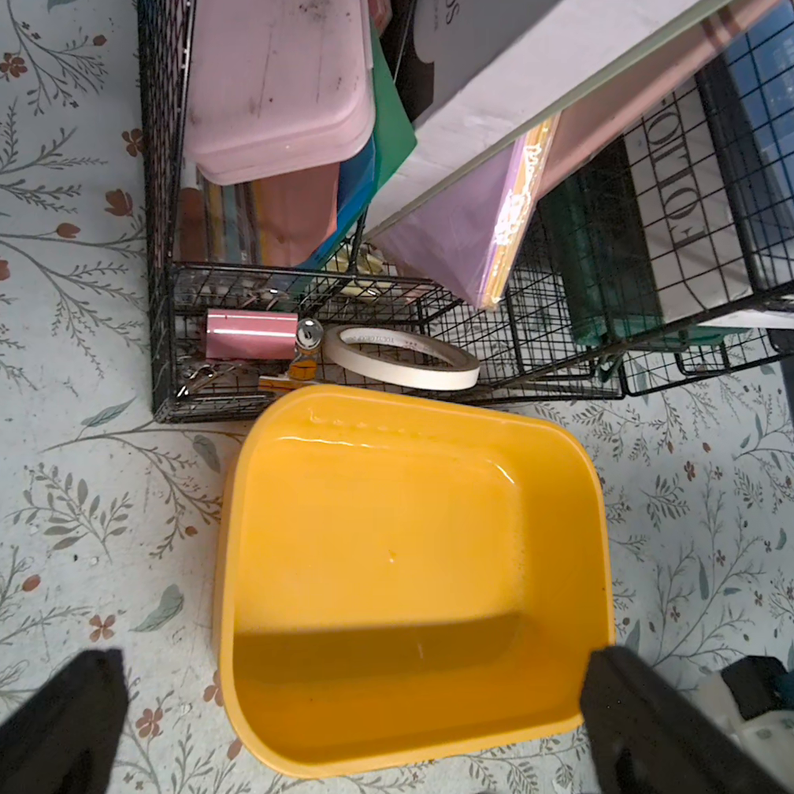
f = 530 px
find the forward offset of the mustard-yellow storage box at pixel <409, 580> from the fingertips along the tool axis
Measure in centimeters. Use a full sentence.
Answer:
The approach-axis offset between the TCP and the mustard-yellow storage box at pixel <409, 580> is 18 cm.
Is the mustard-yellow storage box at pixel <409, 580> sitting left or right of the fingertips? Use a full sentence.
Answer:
Aligning the TCP with the mustard-yellow storage box at pixel <409, 580> requires a shift to the right.
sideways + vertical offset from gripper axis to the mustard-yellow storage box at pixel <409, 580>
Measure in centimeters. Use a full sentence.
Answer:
Aligning the claw with the mustard-yellow storage box at pixel <409, 580> in the gripper's own frame takes 4 cm right and 17 cm down.
